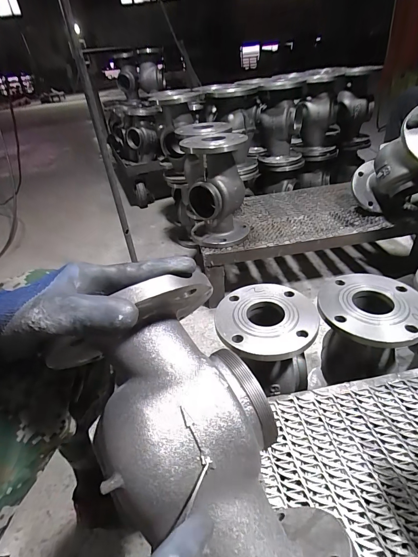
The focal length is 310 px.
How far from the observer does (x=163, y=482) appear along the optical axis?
22.6 cm

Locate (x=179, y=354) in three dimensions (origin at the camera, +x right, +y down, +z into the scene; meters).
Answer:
(-0.027, 0.069, 0.283)

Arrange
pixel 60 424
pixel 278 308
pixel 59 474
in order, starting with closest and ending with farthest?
pixel 60 424
pixel 278 308
pixel 59 474

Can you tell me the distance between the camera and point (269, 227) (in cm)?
97.6

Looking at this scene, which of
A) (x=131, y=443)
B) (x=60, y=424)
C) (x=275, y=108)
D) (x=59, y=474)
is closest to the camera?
(x=131, y=443)

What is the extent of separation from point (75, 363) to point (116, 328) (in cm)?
14.1

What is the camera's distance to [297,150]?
4.080 feet

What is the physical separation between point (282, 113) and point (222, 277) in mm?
627

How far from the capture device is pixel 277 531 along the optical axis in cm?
26.0

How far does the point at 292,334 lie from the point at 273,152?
87.9 cm

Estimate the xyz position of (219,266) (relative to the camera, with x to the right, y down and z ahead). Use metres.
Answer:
(0.029, -0.034, 0.901)

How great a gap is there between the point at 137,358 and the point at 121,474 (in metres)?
0.088

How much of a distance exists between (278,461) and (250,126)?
98.7 centimetres

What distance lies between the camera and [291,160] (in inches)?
46.83

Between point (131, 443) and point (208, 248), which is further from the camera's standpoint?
point (208, 248)

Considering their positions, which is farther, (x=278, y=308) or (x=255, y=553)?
(x=278, y=308)

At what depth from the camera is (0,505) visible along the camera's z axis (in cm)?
30.0

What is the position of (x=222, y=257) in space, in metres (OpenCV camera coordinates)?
(0.039, -0.059, 0.881)

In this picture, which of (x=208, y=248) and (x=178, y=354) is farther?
(x=208, y=248)

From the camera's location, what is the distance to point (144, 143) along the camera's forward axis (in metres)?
1.534

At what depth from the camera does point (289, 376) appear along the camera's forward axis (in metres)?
0.561

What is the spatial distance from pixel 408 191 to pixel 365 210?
0.445ft

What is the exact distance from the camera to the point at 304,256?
3.560ft
